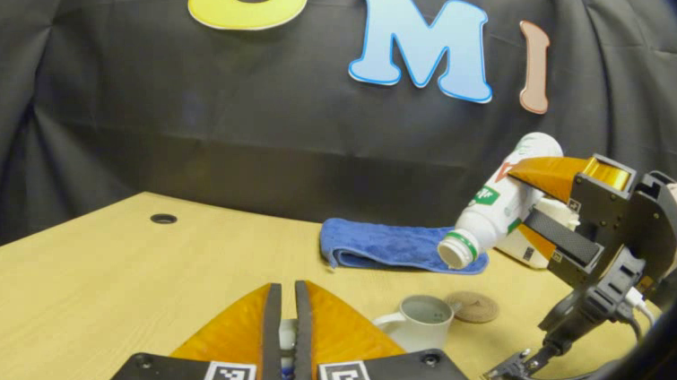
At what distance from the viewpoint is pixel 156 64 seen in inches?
21.10

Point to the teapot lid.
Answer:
(288, 334)

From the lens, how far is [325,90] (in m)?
0.628

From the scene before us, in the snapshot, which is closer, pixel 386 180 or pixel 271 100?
pixel 271 100

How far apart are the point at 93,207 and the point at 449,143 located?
0.993m

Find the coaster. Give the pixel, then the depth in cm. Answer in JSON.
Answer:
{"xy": [473, 306], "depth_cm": 38.1}

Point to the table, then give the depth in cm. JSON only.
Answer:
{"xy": [85, 288], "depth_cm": 23.4}

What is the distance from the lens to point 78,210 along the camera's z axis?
1.885ft

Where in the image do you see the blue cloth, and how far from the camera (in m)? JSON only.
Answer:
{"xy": [394, 246], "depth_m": 0.540}

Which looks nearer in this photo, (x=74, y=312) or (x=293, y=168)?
(x=74, y=312)

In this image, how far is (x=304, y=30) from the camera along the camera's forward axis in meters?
0.584

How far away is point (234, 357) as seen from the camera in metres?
0.077

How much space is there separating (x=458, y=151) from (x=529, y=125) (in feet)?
0.957

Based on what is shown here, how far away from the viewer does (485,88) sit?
2.197 ft

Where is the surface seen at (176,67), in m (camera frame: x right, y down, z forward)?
(-0.378, -0.327, 0.551)

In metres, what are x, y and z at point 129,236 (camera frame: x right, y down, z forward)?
(-0.358, 0.104, 0.407)

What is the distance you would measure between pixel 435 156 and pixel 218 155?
53.4 centimetres

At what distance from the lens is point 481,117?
0.687m

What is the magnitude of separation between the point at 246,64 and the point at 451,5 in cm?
60.1

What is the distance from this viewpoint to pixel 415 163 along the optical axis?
2.298 feet

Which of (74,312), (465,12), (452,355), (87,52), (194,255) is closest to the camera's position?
(74,312)
